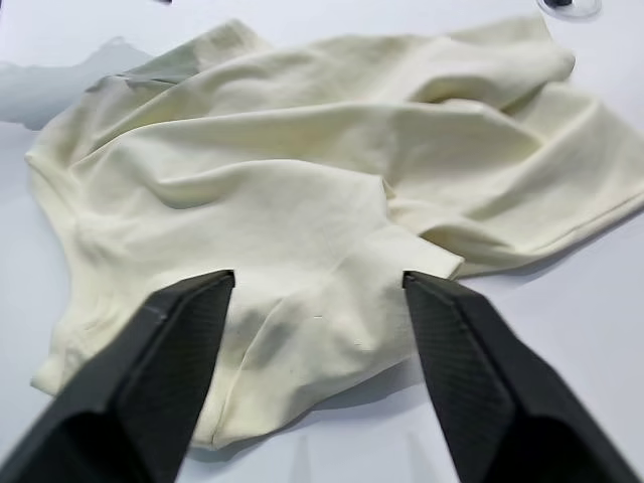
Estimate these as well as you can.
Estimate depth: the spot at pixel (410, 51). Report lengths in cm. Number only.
24.4
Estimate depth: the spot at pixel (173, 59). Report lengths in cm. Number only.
26.4
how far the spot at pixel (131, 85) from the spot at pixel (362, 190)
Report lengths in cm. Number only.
22.7
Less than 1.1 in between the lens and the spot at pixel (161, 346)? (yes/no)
No.
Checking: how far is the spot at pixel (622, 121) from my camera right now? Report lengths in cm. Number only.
20.7
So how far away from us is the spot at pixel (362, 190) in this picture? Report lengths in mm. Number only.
176
